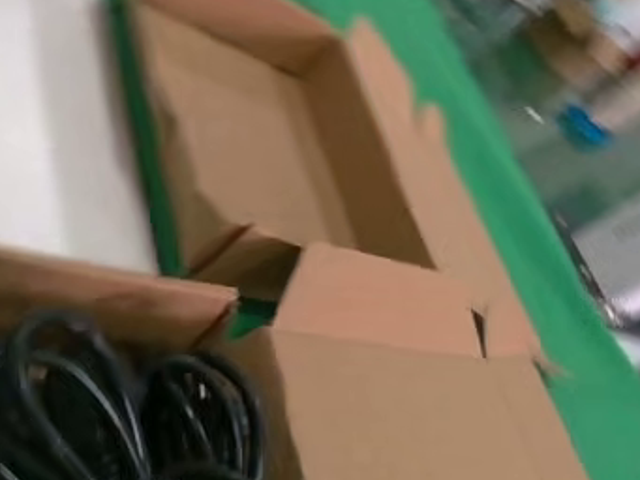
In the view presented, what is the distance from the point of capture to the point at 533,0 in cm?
566.7

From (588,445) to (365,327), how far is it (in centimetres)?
33.0

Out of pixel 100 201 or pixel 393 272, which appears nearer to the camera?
pixel 100 201

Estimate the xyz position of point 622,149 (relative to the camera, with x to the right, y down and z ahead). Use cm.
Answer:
(211.5, -64.4, 554.0)

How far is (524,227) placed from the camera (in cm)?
81.4

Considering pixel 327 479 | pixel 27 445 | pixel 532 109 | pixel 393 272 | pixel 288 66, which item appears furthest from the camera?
pixel 532 109

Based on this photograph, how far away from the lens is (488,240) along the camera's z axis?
2.394 ft

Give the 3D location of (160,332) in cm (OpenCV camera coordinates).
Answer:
(-7.2, 4.2, 32.7)

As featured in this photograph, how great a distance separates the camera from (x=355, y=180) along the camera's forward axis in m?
0.56

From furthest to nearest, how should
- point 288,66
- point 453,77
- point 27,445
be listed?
point 453,77 → point 288,66 → point 27,445

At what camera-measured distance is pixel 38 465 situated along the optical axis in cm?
21.3

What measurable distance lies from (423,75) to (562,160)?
12.136 ft

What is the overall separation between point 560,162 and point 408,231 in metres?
4.02

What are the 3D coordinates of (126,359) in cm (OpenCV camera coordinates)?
(-8.7, 5.4, 32.2)

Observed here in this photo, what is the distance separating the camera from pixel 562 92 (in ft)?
17.35

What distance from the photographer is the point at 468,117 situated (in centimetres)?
89.3

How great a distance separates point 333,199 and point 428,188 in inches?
4.72

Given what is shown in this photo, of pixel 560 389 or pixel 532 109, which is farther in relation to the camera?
pixel 532 109

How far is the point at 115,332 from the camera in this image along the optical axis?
0.31 meters

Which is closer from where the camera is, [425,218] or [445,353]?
[445,353]

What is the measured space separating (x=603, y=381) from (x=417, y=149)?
0.28 meters

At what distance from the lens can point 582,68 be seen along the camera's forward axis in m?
5.44

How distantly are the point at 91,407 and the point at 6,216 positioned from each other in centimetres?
13.3
